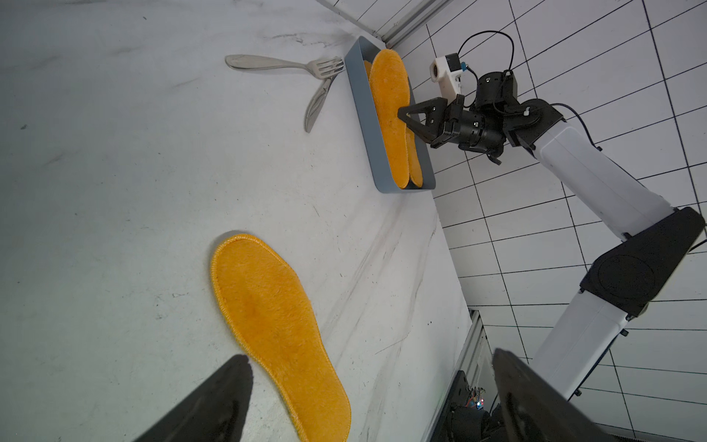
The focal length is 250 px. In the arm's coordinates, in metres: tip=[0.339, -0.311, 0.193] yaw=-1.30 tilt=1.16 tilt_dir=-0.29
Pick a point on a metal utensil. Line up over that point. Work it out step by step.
Metal utensil: at (322, 68)
Where the gripper would land: (197, 351)
Offset right in the picture ≈ 0.080 m
Offset up in the picture ≈ 0.378 m
Picture right, in the arm's axes = (cos(yaw), sin(yaw)) = (cos(-1.30), sin(-1.30)) = (0.267, -0.964)
Picture up, in the arm's axes = (-sin(yaw), cos(yaw)) = (0.964, 0.267)
Move = offset right × picture right + offset up × picture up = 0.080 × (0.267, -0.964) + 0.378 × (0.964, 0.267) = (0.386, 0.024) m
Target = tip + move = (0.339, -0.311) + (0.386, 0.024) = (0.725, -0.287) m
Distance to move = √(0.386² + 0.024²) = 0.387 m
Lined up before the move (within 0.02 m)? 0.387 ≥ 0.02, so no
